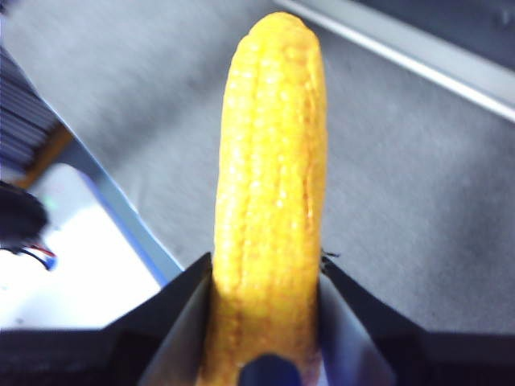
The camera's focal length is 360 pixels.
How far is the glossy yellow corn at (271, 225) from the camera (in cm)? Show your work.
Actual size ≈ 10.2 cm
Endpoints: (260, 353), (291, 15)
Size in the image = √((291 − 260)² + (353 − 15)²) = 339 px
Depth = focal length × actual size / size in the image = 360 × 10.2 / 339 = 10.8 cm
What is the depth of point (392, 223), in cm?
29.6
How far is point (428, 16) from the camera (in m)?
0.254
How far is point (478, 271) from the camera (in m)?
0.266
